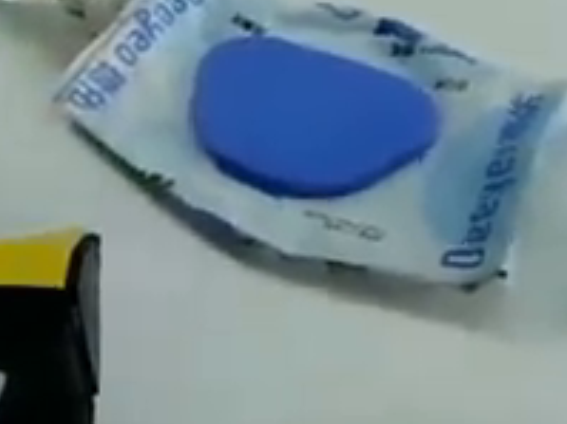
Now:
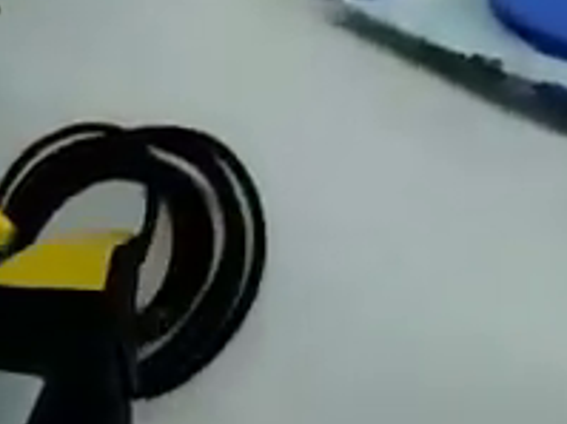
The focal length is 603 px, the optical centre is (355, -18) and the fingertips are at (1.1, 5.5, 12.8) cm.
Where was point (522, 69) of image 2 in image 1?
[189, 194]
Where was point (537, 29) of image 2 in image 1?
[221, 152]
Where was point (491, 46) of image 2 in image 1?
[173, 166]
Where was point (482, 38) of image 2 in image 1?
[171, 156]
